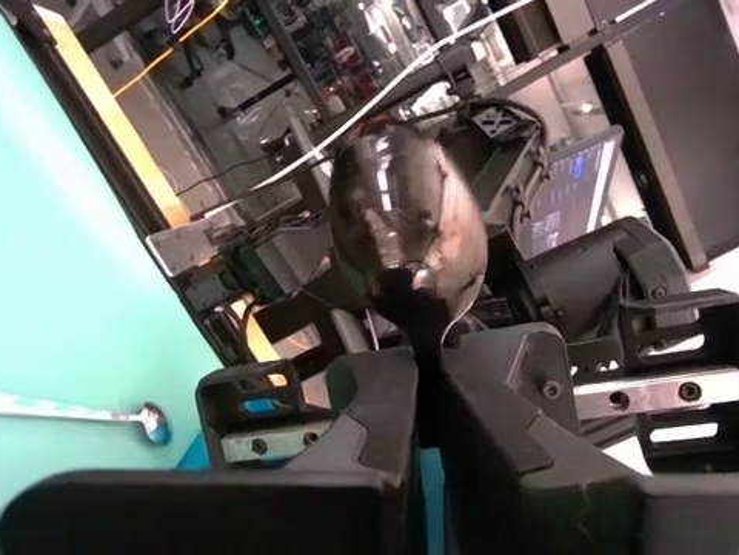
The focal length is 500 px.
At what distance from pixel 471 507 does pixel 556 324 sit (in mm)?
180

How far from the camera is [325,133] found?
39.59 inches

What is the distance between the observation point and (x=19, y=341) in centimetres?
35.5

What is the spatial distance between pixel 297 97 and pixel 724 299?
137.57 inches

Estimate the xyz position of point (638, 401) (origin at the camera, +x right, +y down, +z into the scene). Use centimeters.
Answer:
(9.3, 4.3, 16.9)

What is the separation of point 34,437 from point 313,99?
314.5 centimetres

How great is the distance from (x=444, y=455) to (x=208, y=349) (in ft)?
1.68

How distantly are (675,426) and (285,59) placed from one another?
3.44 metres

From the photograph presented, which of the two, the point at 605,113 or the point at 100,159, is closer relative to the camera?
the point at 100,159

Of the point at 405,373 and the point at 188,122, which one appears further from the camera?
the point at 188,122

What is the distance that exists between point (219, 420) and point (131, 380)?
29.0cm

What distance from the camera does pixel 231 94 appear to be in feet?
11.21

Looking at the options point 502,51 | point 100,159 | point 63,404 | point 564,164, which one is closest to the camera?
point 63,404

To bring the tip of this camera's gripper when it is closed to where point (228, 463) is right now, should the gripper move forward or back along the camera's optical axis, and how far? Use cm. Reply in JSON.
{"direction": "forward", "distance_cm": 8.3}

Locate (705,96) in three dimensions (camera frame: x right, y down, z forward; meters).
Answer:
(2.167, -1.166, 3.161)

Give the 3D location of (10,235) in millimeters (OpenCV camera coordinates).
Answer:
(-283, -33, 393)

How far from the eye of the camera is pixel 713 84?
3.15m

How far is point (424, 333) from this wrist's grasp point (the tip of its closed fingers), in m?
0.01

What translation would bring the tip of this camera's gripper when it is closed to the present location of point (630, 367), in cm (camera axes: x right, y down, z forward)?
(8.1, 1.2, 6.5)

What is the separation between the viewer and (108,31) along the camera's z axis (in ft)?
6.31

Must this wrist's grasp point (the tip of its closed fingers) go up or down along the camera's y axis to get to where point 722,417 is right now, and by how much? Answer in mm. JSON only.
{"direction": "down", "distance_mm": 28}

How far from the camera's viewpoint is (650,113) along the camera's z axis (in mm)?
3195

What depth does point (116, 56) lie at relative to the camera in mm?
2768

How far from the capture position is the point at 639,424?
0.18m

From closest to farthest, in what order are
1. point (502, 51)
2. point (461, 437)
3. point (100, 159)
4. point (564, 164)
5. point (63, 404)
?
point (461, 437)
point (63, 404)
point (100, 159)
point (564, 164)
point (502, 51)

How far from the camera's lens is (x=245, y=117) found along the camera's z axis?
3.42 m
